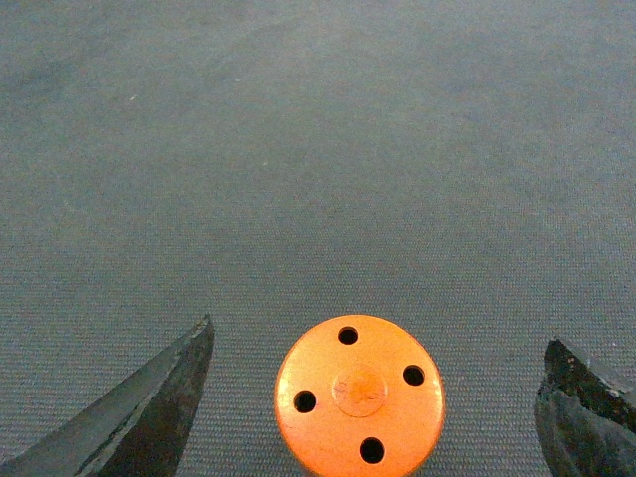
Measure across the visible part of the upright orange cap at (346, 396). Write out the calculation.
True size ≈ 4.3 cm
Opposite edges: (275, 396), (444, 396)
Apparent size = 444 - 275 = 169 px
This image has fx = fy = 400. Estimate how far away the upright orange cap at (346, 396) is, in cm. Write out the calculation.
Distance = focal length · true size / apparent size = 400 · 4.3 / 169 = 10.2 cm
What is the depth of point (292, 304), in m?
0.217
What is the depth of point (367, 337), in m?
0.113
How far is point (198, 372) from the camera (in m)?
0.091
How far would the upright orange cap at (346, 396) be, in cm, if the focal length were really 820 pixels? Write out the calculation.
Distance = focal length · true size / apparent size = 820 · 4.3 / 169 = 20.9 cm
